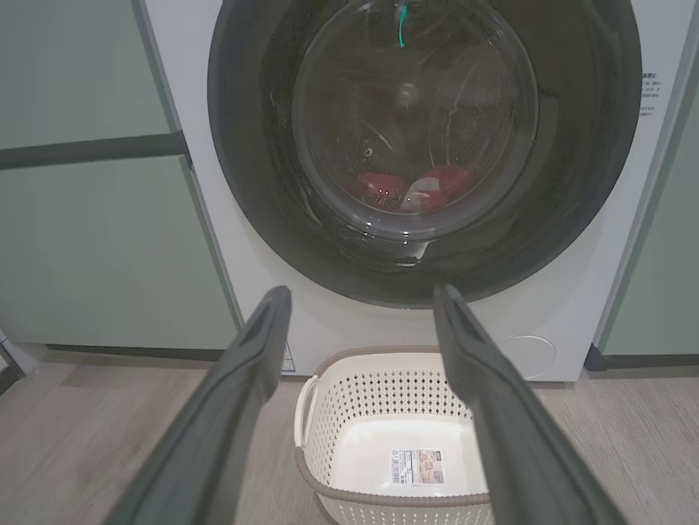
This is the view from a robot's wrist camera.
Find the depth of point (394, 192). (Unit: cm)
roughly 57.5 cm
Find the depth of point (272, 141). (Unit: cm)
roughly 47.6 cm
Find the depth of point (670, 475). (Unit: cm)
roughly 49.5 cm
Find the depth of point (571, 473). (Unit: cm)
roughly 5.0 cm
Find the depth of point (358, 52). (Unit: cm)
roughly 44.5 cm
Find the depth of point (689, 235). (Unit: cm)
roughly 47.7 cm
